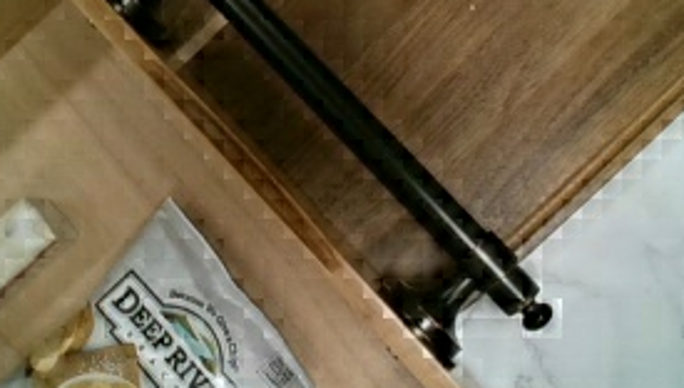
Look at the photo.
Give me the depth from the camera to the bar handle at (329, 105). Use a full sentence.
The distance between the lens and the bar handle at (329, 105) is 38.3 cm.
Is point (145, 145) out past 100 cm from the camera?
no
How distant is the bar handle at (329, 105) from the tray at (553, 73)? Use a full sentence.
The segment joining the tray at (553, 73) and the bar handle at (329, 105) has a length of 14.4 cm.
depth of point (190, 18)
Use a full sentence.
The estimated depth of point (190, 18) from the camera is 46.6 cm.
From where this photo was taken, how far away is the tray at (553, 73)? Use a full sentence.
In camera coordinates, the tray at (553, 73) has a depth of 44.3 cm.
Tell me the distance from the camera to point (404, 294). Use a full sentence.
In this image, the depth of point (404, 294) is roughly 38.0 cm.
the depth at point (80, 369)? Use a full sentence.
Along the camera's viewing axis, point (80, 369) is 41.3 cm out.
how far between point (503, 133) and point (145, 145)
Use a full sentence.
A straight line from point (503, 133) to point (145, 145) would be 21.1 cm long.
